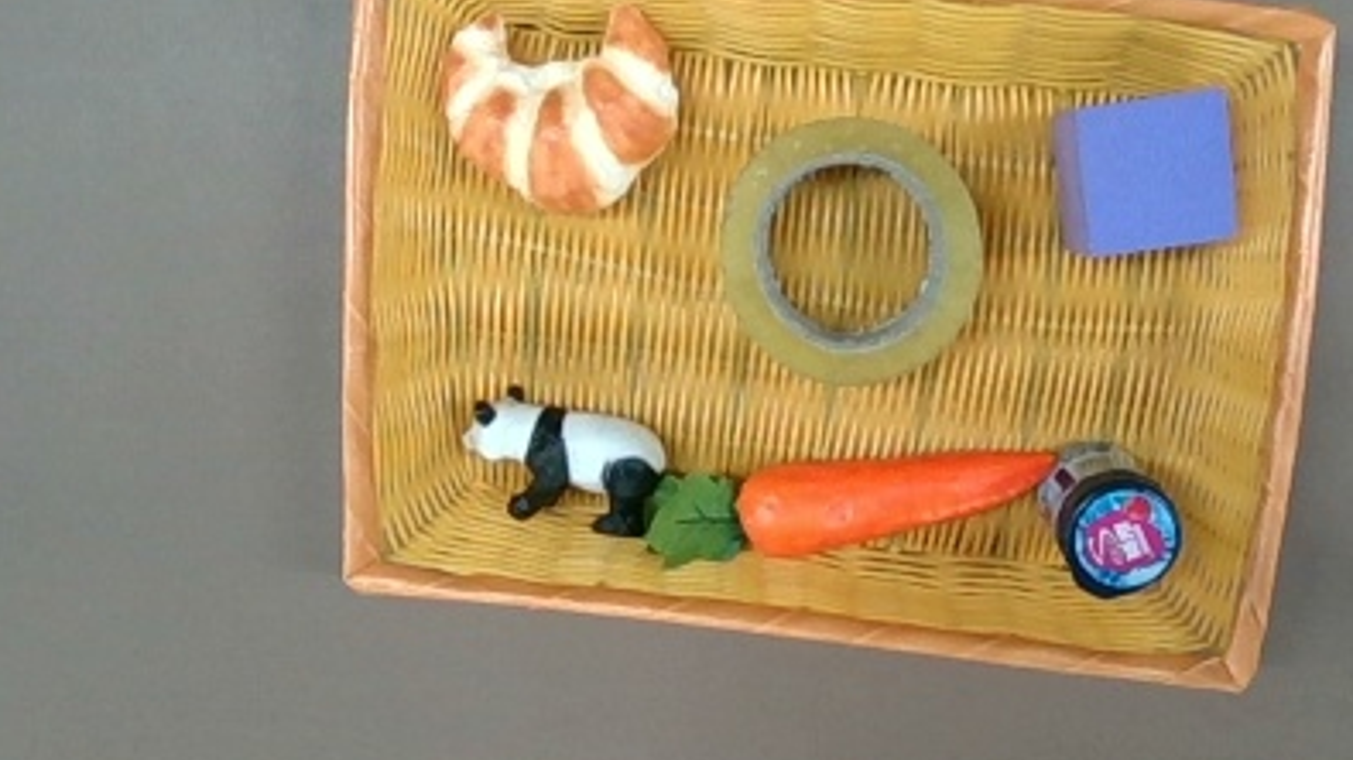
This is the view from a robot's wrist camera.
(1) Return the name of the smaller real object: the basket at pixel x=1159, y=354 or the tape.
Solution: The tape
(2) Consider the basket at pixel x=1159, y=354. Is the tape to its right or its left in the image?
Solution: Left
